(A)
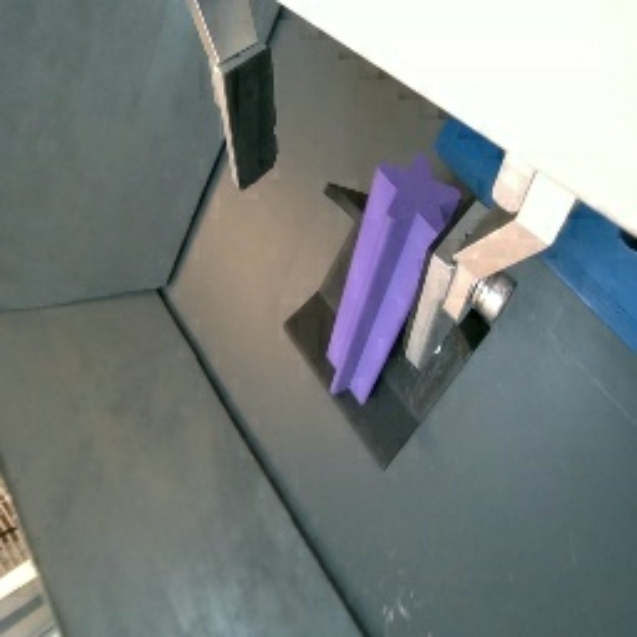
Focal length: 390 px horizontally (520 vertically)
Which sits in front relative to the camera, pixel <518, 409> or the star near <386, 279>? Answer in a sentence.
Of the star near <386, 279> and pixel <518, 409>, the one nearer the lens is the star near <386, 279>.
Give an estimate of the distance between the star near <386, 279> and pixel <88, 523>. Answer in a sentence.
The distance from the star near <386, 279> to pixel <88, 523> is 13.6 inches.
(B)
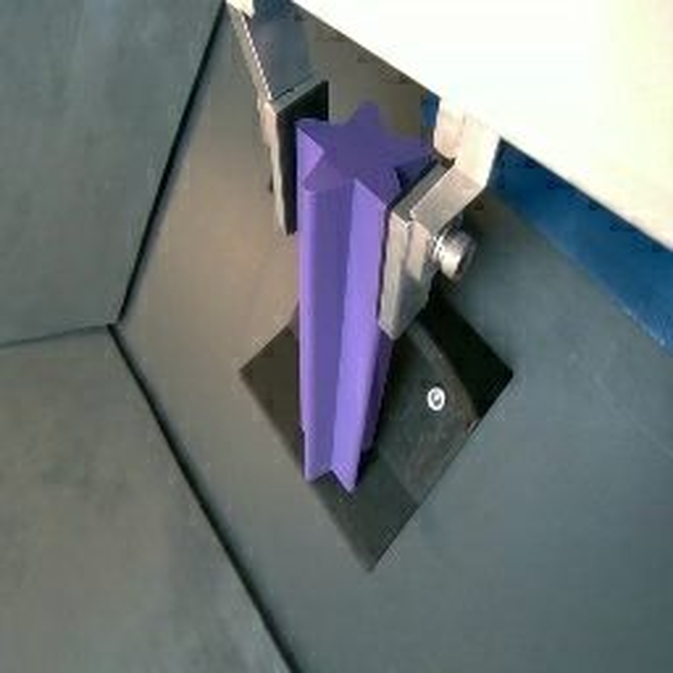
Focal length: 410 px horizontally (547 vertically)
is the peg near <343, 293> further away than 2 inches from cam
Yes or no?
yes
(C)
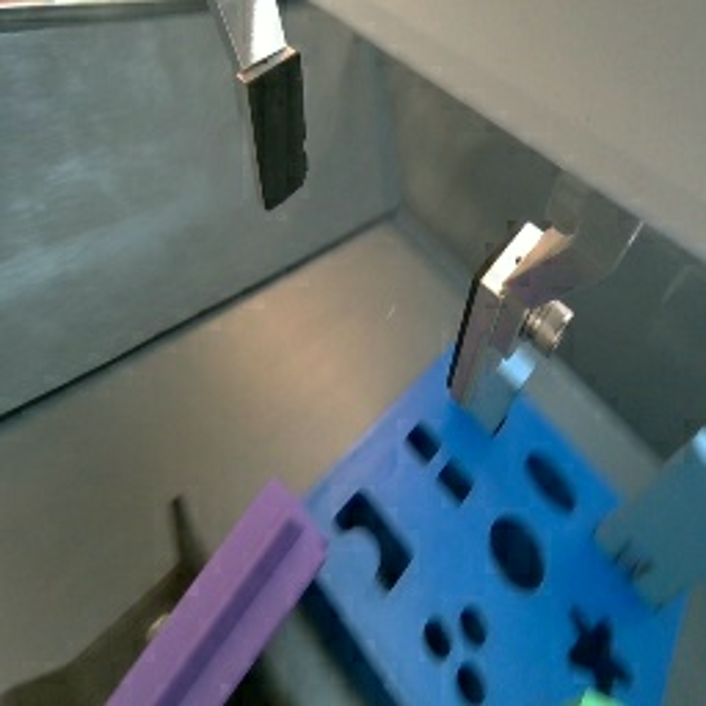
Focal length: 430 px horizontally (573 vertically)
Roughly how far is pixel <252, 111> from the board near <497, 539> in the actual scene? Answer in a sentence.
The board near <497, 539> lies at a distance from pixel <252, 111> of about 11.8 inches.
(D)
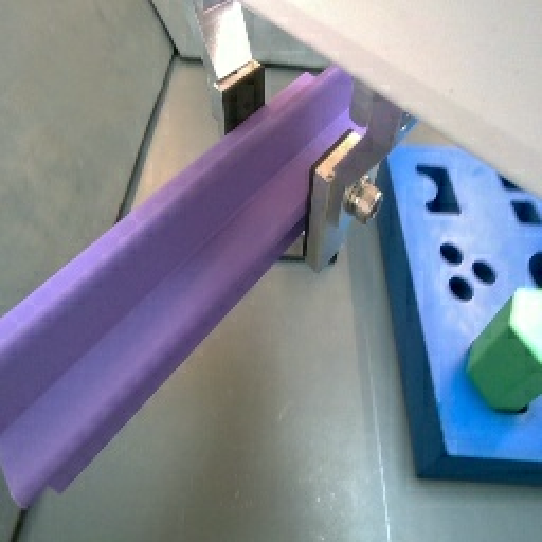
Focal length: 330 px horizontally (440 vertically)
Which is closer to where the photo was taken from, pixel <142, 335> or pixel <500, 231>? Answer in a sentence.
When pixel <142, 335> and pixel <500, 231> are compared by distance to the camera, the closer is pixel <142, 335>.
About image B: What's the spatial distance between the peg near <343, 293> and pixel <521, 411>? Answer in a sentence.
Going straight from the peg near <343, 293> to pixel <521, 411> covers 4.6 inches.
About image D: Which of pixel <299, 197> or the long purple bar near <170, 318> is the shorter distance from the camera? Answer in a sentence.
The nearer to the camera, of pixel <299, 197> and the long purple bar near <170, 318>, is the long purple bar near <170, 318>.
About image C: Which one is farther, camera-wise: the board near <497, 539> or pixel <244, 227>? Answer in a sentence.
Ranking the board near <497, 539> and pixel <244, 227> by depth, the farther comes out as pixel <244, 227>.
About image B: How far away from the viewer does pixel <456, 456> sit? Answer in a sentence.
The depth at pixel <456, 456> is 8.9 inches.
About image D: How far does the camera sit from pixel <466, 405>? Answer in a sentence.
Seen from the camera, pixel <466, 405> lies at a depth of 8.5 inches.
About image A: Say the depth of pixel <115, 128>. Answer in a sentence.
From the lens, pixel <115, 128> is about 14.7 inches away.
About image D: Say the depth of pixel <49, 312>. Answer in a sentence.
Measured from the camera, pixel <49, 312> is 3.4 inches away.
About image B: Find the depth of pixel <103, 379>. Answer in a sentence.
Relative to the camera, pixel <103, 379> sits at a depth of 14.9 inches.
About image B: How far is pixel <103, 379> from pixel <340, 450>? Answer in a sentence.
The straight-line distance between pixel <103, 379> and pixel <340, 450> is 10.8 inches.
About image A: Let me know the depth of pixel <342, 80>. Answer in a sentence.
The distance from the camera to pixel <342, 80> is 12.7 inches.
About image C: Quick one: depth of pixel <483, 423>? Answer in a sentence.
The picture puts pixel <483, 423> at a depth of 14.1 inches.
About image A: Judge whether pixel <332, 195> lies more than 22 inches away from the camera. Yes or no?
no
